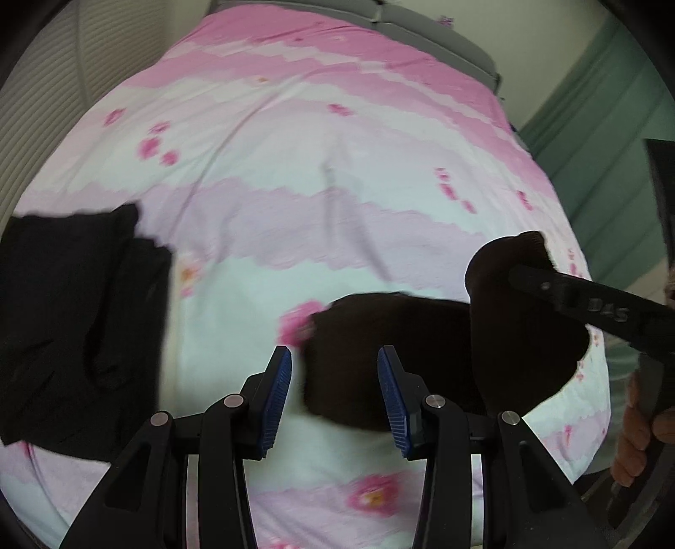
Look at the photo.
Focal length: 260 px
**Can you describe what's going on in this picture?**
A bed with a pink, white and lilac flowered cover fills most of the view, with dark folded cloth on the left and another dark piece of cloth towards the right. Black gripper fingers with blue inner pads reach in from the bottom. At the right edge, a hand holds another black device near the dark cloth.

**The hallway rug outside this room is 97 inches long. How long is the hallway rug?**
97 inches long

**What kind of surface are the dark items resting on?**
They are resting on a bed with a flowered cover.

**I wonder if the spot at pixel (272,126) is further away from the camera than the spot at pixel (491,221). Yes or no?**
No

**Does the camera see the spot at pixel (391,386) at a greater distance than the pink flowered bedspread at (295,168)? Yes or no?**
No

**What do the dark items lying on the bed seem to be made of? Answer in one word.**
Fabric

